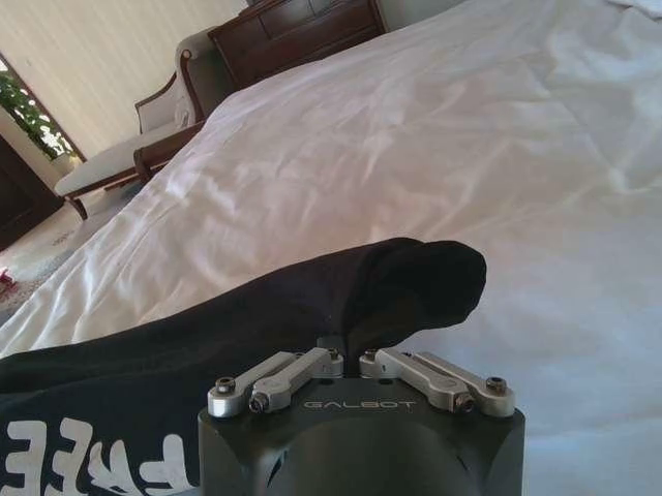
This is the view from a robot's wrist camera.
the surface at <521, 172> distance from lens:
0.420 m
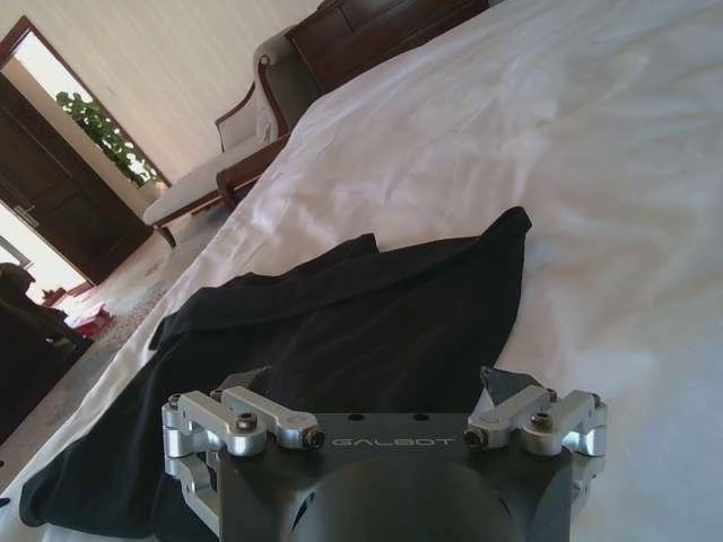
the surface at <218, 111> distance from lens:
3.777 m
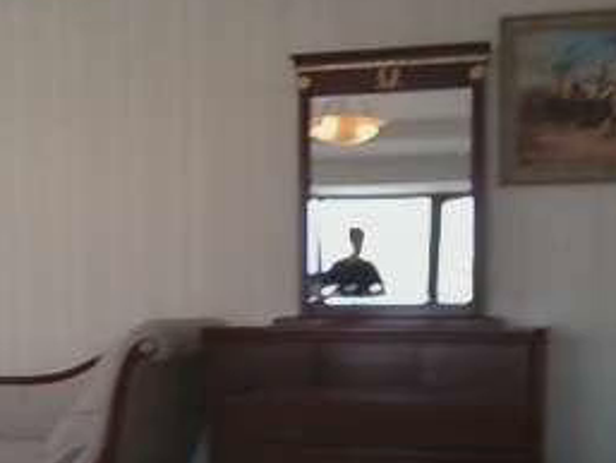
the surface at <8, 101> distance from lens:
4.043 m
